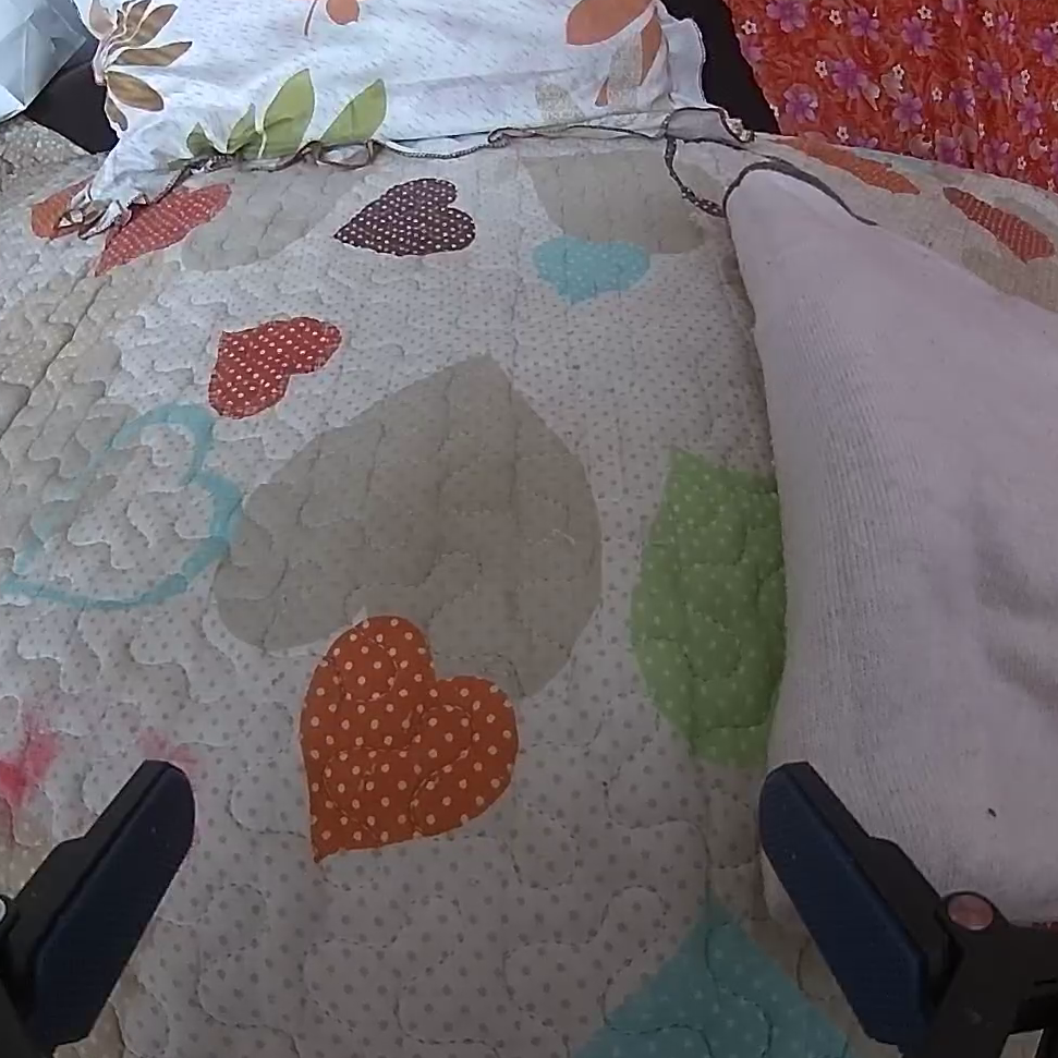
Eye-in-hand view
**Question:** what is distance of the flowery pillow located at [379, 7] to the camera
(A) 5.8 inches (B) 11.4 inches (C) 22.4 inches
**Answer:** B

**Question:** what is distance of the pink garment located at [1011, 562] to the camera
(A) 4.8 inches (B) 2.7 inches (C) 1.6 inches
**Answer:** A

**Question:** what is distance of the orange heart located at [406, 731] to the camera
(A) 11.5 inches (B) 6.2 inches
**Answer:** B

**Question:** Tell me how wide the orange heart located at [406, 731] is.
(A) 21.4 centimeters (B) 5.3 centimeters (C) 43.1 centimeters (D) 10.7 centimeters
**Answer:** B

